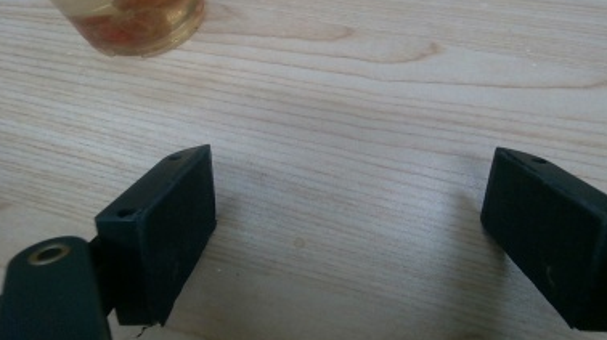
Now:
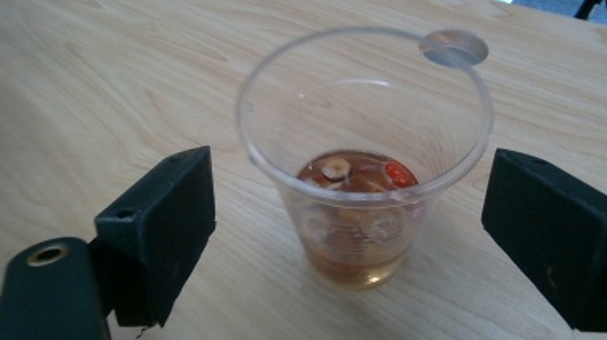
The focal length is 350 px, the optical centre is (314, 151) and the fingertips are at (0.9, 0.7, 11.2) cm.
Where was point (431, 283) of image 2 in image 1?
[234, 25]
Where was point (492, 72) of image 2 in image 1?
out of view
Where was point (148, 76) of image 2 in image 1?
out of view
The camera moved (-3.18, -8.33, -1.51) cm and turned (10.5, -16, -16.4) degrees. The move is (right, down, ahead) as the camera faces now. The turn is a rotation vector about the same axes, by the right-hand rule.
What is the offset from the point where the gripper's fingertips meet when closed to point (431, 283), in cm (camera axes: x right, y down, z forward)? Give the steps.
In image 1: (234, 25)
Lens distortion: small
Corrected for the turn = (234, 25) rotated by (-10.5, 16, 16.4) degrees = (361, 92)
Shift in y = 92 − 283 = -191 px
Pixels from centre = 92 − 151 = -59 px
Depth = (focal length × move down − pixels from centre × move ahead) ÷ shift = (350 × (-8.33) − (-59) × (-1.51)) ÷ (-191) = (-2915.5 − 89.09) ÷ (-191) = -3004.59 ÷ (-191) = 15.7 cm
Right of the camera = (x − centre x) × depth ÷ focal length = (431 − 314) × 15.7 ÷ 350 = 5.2 cm
Down from the camera = (y − centre y) × depth ÷ focal length = (283 − 151) × 15.7 ÷ 350 = 5.9 cm
Offset = (right, down, depth) − fingertips = (5.2, 5.9, 15.7) − (0.9, 0.7, 11.2) = (4.3, 5.2, 4.5) cm
Between the fingers? no
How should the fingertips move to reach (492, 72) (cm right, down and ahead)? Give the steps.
In image 1: out of view, so can't triangulate
Depth by eye ≈ 24.2 cm
Right of the camera = (x − centre x) × depth ÷ focal length = (492 − 314) × 24.2 ÷ 350 = 12.3 cm
Down from the camera = (y − centre y) × depth ÷ focal length = (72 − 151) × 24.2 ÷ 350 = -5.5 cm
Offset = (right, down, depth) − fingertips = (12.3, -5.5, 24.2) − (0.9, 0.7, 11.2) = (11.4, -6.2, 13.0) cm
Between the fingers? no
